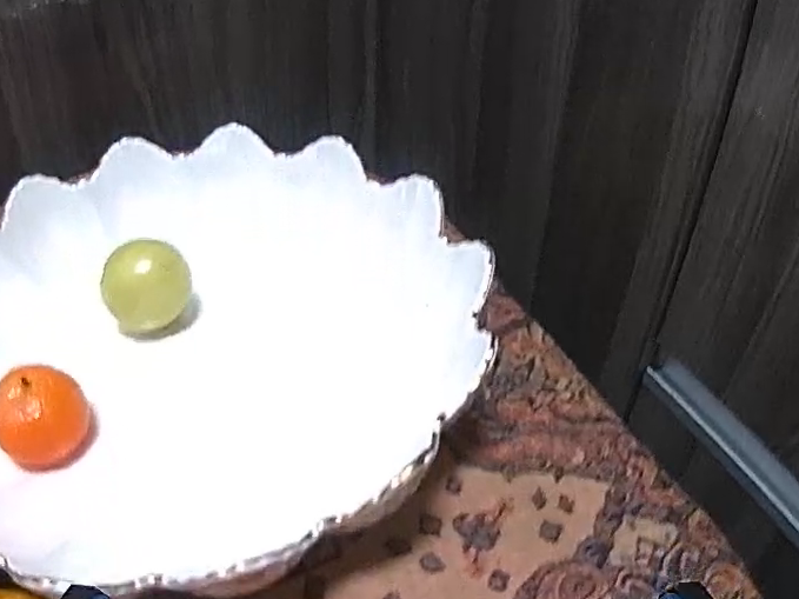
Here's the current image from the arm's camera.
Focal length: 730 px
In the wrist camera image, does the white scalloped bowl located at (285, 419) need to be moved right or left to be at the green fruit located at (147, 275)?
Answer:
left
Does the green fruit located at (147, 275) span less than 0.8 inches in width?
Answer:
no
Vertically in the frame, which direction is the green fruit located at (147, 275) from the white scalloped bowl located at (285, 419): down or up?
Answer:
up
